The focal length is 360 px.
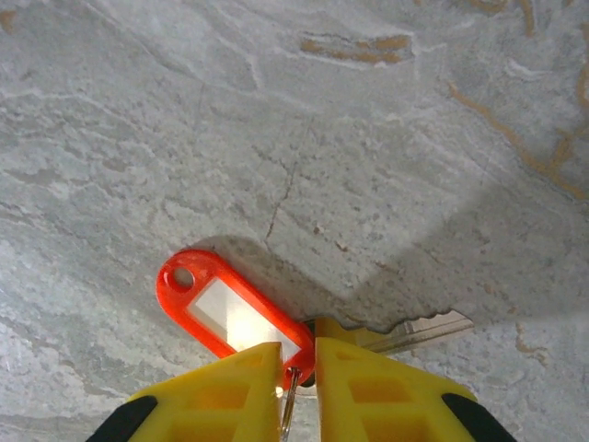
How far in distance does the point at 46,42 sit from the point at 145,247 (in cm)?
5.1

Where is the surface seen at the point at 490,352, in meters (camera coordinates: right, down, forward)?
(0.053, 0.036, 0.097)

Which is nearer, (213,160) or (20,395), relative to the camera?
(213,160)

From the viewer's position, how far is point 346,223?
0.089 meters

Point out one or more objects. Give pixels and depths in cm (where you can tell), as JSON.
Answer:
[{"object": "keyring", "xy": [230, 313]}, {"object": "key", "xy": [419, 330], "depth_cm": 9.5}, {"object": "table", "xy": [367, 138], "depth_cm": 8.3}]

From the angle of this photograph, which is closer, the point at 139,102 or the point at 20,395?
the point at 139,102

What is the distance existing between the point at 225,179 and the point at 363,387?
0.055m

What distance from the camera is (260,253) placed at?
0.301 ft

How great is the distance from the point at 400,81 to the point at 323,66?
0.68 inches

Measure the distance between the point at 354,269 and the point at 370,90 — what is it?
0.141 ft

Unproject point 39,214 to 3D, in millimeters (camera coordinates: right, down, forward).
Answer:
(-66, -2, 91)

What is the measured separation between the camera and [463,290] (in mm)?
93

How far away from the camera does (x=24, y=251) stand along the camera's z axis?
0.094m

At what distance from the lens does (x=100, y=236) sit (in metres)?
0.092

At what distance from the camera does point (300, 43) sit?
7.8cm

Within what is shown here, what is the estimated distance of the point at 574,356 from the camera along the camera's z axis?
0.097 metres

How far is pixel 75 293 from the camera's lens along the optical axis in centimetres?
9.7
